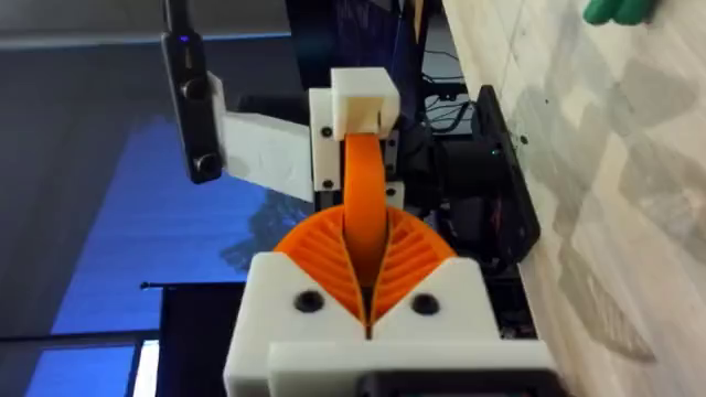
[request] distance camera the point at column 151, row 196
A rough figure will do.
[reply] Around 2.62 metres.
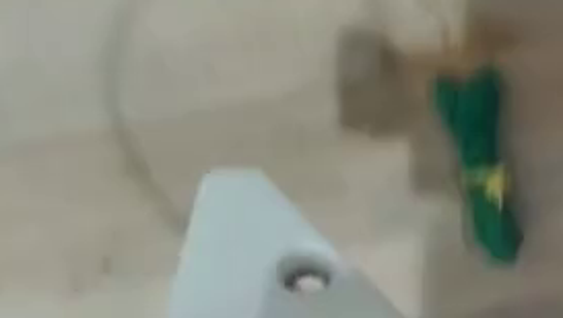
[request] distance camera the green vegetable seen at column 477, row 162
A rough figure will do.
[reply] Around 0.40 metres.
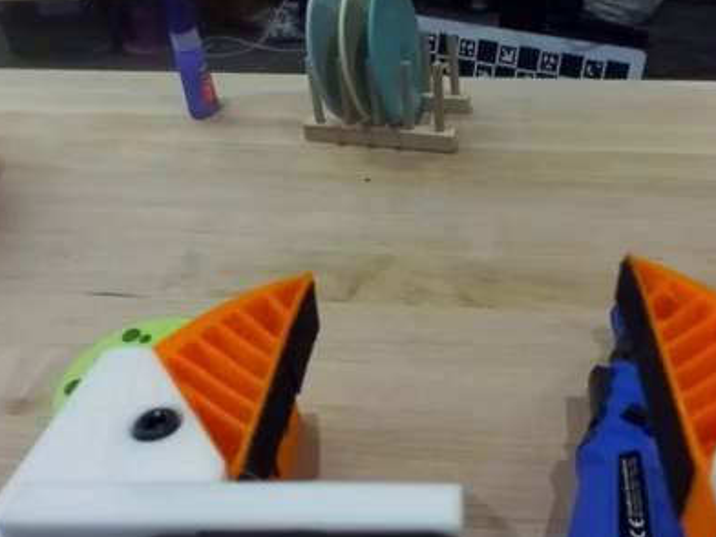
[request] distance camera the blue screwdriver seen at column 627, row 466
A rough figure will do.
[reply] Around 0.27 metres.
